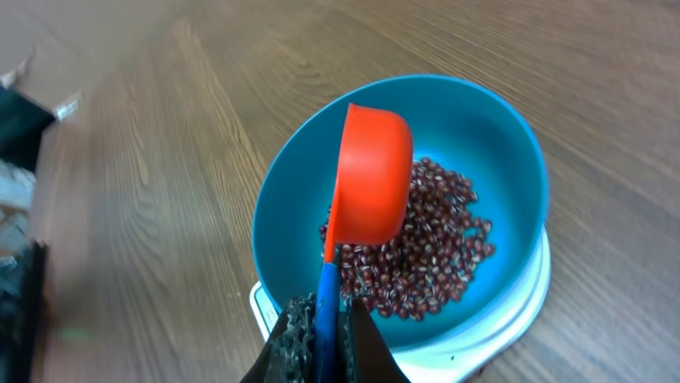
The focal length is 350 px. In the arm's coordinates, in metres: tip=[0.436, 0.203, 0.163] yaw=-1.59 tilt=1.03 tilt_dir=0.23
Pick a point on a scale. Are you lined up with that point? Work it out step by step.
Scale: pixel (447, 362)
Spot straight below the gripper: (336, 316)
Gap right in the image ~ 0.012 m
Gap up in the image ~ 0.000 m
Image right, in the arm's axes = (cos(yaw), sin(yaw)) = (cos(-1.59), sin(-1.59)) = (-0.019, -1.000)
Image up, in the arm's axes = (-sin(yaw), cos(yaw)) = (1.000, -0.019)
Move = gap right * image right + gap up * image up = 0.012 * (-0.019, -1.000) + 0.000 * (1.000, -0.019) = (0.000, -0.012) m
New position = tip + move = (0.436, 0.203) + (0.000, -0.012) = (0.436, 0.191) m
Length of the move = sqrt(0.000**2 + (-0.012)**2) = 0.012 m
Lined up (within 0.02 m)? 0.012 < 0.02, so yes
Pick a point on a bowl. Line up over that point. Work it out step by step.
Bowl: pixel (473, 134)
Spot straight below the gripper: (336, 316)
Gap right in the image ~ 0.054 m
Gap up in the image ~ 0.129 m
Image right, in the arm's axes = (cos(yaw), sin(yaw)) = (cos(-1.59), sin(-1.59)) = (-0.019, -1.000)
Image up, in the arm's axes = (-sin(yaw), cos(yaw)) = (1.000, -0.019)
Move = gap right * image right + gap up * image up = 0.054 * (-0.019, -1.000) + 0.129 * (1.000, -0.019) = (0.128, -0.056) m
New position = tip + move = (0.436, 0.203) + (0.128, -0.056) = (0.564, 0.147) m
Length of the move = sqrt(0.128**2 + (-0.056)**2) = 0.140 m
Lined up before the move (within 0.02 m)? 0.140 >= 0.02, so no
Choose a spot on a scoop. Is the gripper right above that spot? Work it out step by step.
Scoop: pixel (376, 147)
Spot straight below the gripper: (336, 316)
Gap right in the image ~ 0.011 m
Gap up in the image ~ 0.065 m
Image right, in the arm's axes = (cos(yaw), sin(yaw)) = (cos(-1.59), sin(-1.59)) = (-0.019, -1.000)
Image up, in the arm's axes = (-sin(yaw), cos(yaw)) = (1.000, -0.019)
Move = gap right * image right + gap up * image up = 0.011 * (-0.019, -1.000) + 0.065 * (1.000, -0.019) = (0.065, -0.012) m
New position = tip + move = (0.436, 0.203) + (0.065, -0.012) = (0.501, 0.191) m
Length of the move = sqrt(0.065**2 + (-0.012)**2) = 0.066 m
Lined up (within 0.02 m)? 0.066 >= 0.02, so no
